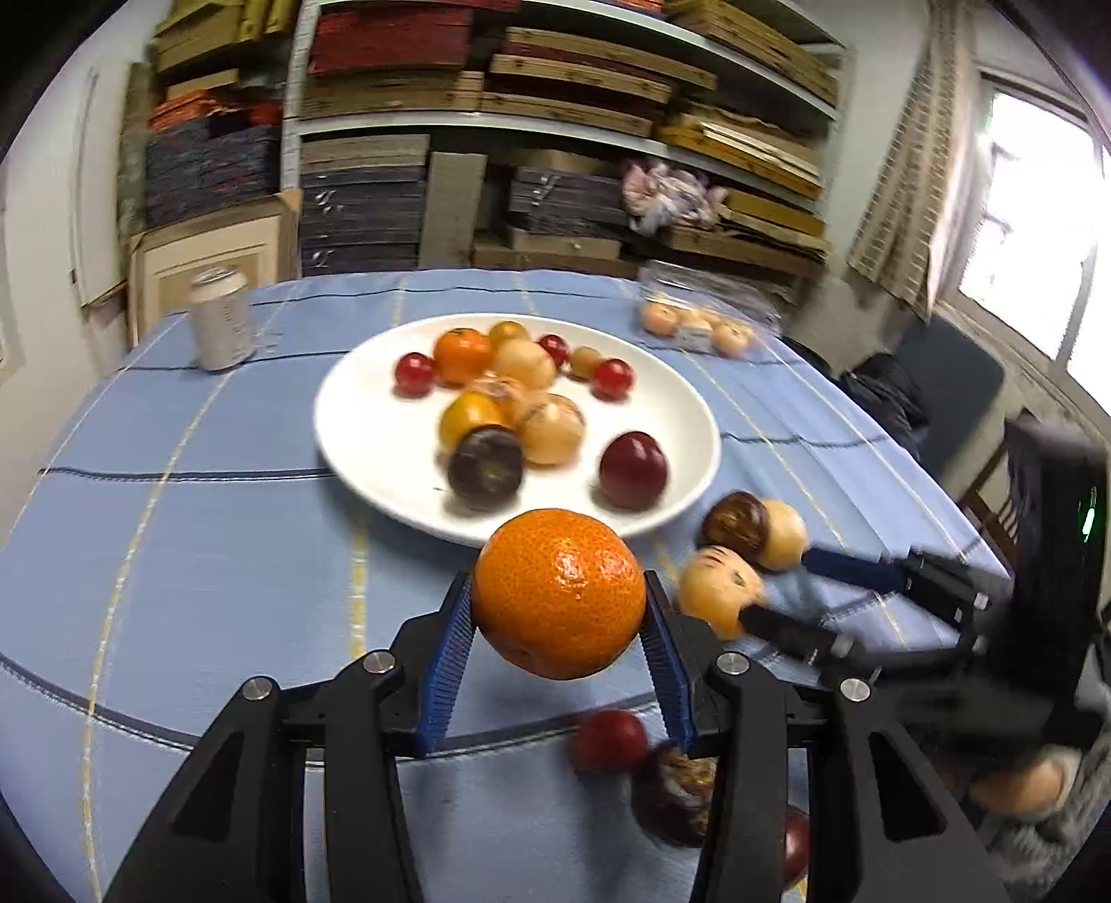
is the orange mandarin over 30 mm wide
yes

At what distance from the camera does the drink can appear? Reply in plain English.
Maybe 272 mm.

Who's closer to the camera, the white plate or the orange mandarin? Reply in plain English.
the orange mandarin

